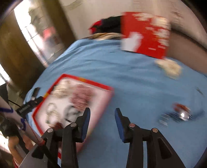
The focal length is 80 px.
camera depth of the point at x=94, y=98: 9.7 inches.
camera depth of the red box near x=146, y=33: 10.7 inches.
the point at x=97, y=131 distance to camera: 7.5 inches.
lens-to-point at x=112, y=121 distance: 7.8 inches.
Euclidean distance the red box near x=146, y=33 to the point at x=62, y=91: 17.6 inches.
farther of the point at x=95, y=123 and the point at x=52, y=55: The point at x=52, y=55.
